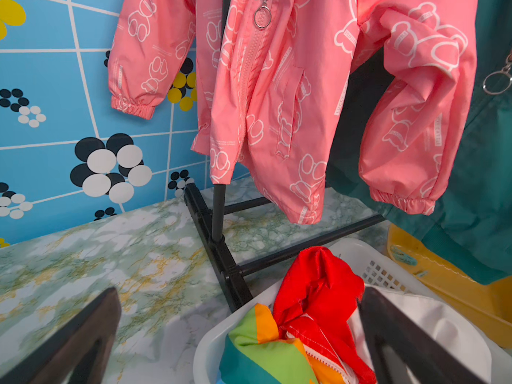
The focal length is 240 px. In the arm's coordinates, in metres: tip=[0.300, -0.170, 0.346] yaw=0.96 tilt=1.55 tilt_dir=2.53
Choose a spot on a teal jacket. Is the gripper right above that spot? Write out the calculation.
Teal jacket: pixel (499, 227)
Going straight down, the gripper lands: below the image
Error right in the image ≈ 0.318 m
Error up in the image ≈ 0.158 m
Image right, in the arm's axes = (cos(yaw), sin(yaw)) = (cos(0.96), sin(0.96)) = (0.574, 0.819)
Image up, in the arm's axes = (-sin(yaw), cos(yaw)) = (-0.819, 0.574)
Move = error right * image right + error up * image up = 0.318 * (0.574, 0.819) + 0.158 * (-0.819, 0.574) = (0.053, 0.351) m
Target = tip + move = (0.300, -0.170) + (0.053, 0.351) = (0.353, 0.181) m
Distance to move = sqrt(0.053^2 + 0.351^2) = 0.355 m
Lined up (within 0.02 m)? 0.355 >= 0.02, so no
